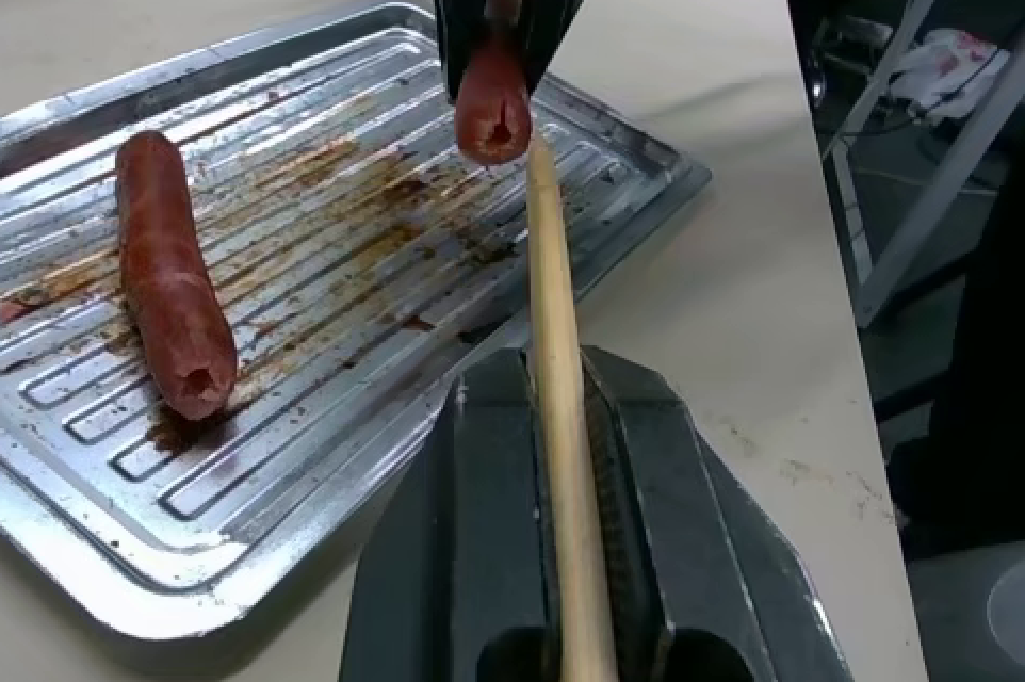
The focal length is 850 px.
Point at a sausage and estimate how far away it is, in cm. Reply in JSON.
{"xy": [173, 301], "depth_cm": 16.9}
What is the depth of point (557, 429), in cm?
8.3
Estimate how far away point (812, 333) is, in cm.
23.8
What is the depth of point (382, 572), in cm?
6.6
